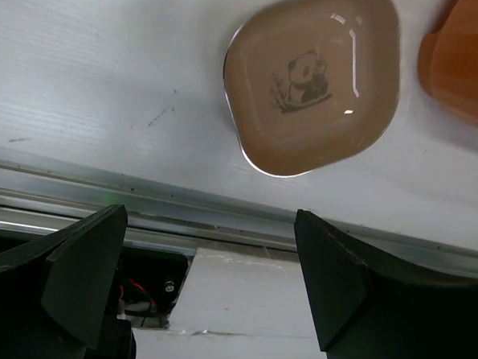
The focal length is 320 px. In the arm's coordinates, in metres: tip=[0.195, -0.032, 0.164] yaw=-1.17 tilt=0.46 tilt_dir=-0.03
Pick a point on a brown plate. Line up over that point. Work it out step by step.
Brown plate: pixel (312, 63)
Spot straight below the gripper: (181, 122)
Offset right in the picture ≈ 0.116 m
Offset up in the picture ≈ 0.049 m
Picture right, in the arm's axes = (cos(yaw), sin(yaw)) = (cos(-1.17), sin(-1.17)) = (0.390, -0.921)
Picture up, in the arm's axes = (-sin(yaw), cos(yaw)) = (0.921, 0.390)
Move = offset right * picture right + offset up * picture up = 0.116 * (0.390, -0.921) + 0.049 * (0.921, 0.390) = (0.090, -0.088) m
New position = tip + move = (0.195, -0.032) + (0.090, -0.088) = (0.285, -0.120) m
Distance to move = sqrt(0.090^2 + (-0.088)^2) = 0.126 m
Lined up before moving (within 0.02 m)? 0.126 >= 0.02, so no
